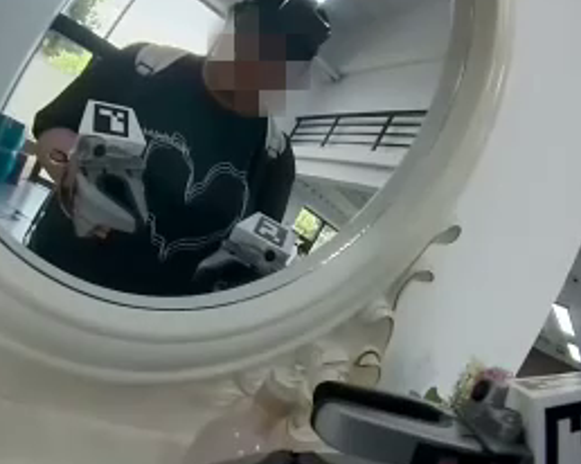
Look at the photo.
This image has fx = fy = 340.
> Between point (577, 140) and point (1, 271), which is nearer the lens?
point (1, 271)
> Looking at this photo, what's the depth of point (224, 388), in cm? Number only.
27.6
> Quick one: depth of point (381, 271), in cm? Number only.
32.2
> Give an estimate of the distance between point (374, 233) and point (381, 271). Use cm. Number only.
3.8
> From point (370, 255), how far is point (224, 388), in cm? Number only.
18.3
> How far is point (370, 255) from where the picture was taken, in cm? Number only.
31.6
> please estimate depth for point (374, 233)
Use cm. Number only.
32.8
